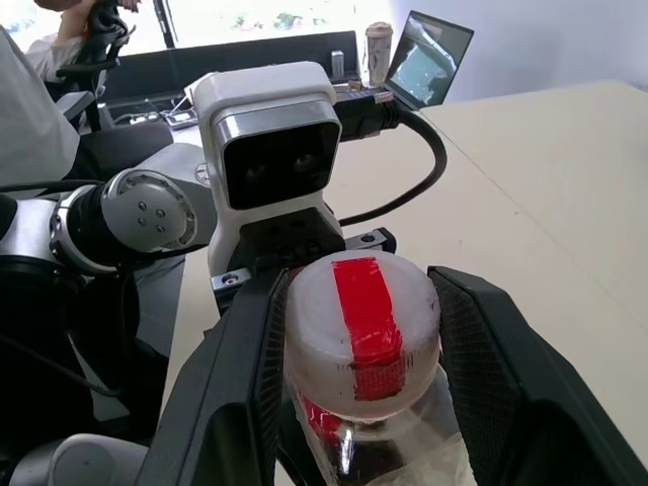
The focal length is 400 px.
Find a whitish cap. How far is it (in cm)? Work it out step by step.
Position in the image: (359, 325)
Endpoints: (362, 251), (362, 418)
Size in pixels = 418 - 251 = 167 px
Physical size ≈ 3.9 cm
Depth = focal length × physical size / size in pixels = 400 × 3.9 / 167 = 9.3 cm
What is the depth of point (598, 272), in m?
0.354
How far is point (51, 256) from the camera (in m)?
0.266
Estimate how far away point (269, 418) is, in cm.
6.8
